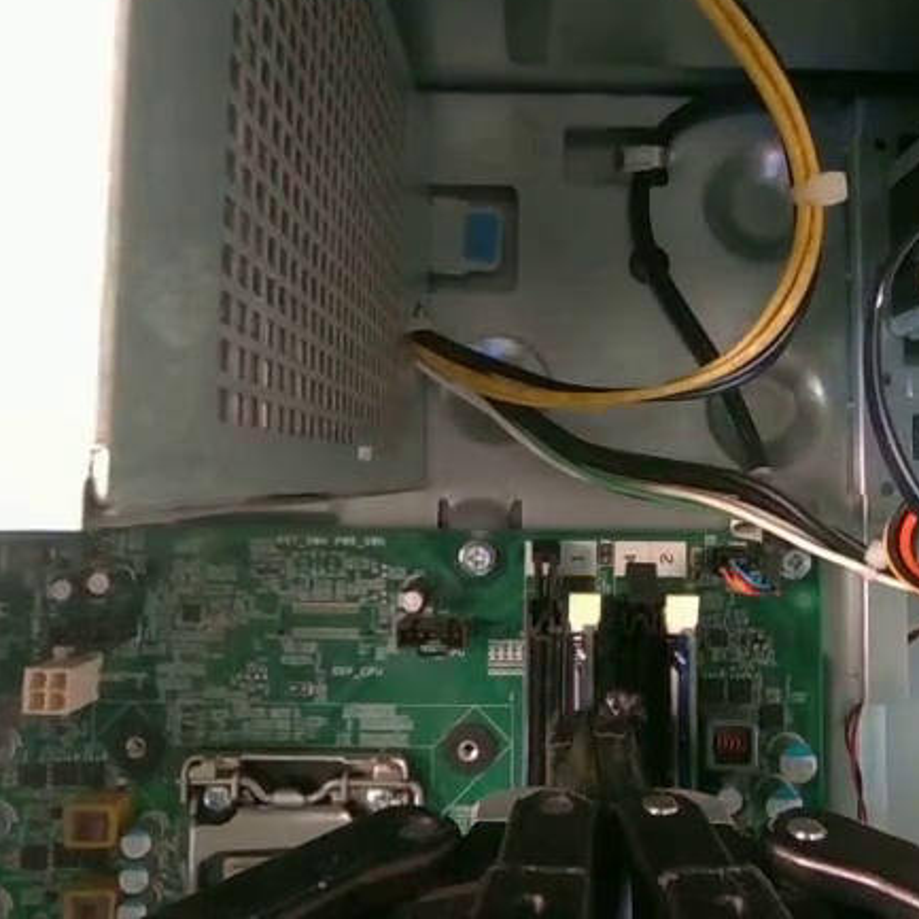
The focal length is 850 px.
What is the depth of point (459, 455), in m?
0.205
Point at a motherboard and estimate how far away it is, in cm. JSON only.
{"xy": [111, 718], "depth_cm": 19.0}
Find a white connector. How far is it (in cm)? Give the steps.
Location: (60, 686)
Edge pixels: (61, 659), (61, 716)
Size in pixels = 716 - 659 = 57 px
True size: about 1.2 cm
Distance = focal length * true size / size in pixels = 850 * 1.2 / 57 = 17.9 cm
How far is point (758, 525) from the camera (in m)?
0.186
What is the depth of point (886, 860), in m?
0.093
